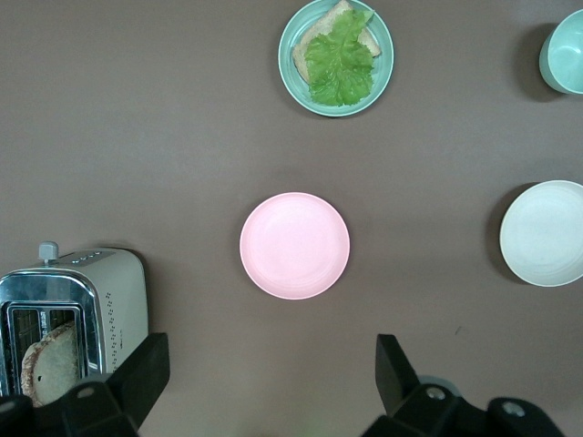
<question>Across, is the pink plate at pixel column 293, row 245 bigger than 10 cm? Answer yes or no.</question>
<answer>yes</answer>
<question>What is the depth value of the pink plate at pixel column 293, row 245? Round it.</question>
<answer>66 cm</answer>
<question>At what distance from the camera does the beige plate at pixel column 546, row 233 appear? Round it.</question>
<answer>65 cm</answer>
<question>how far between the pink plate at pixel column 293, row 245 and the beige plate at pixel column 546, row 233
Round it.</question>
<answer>47 cm</answer>
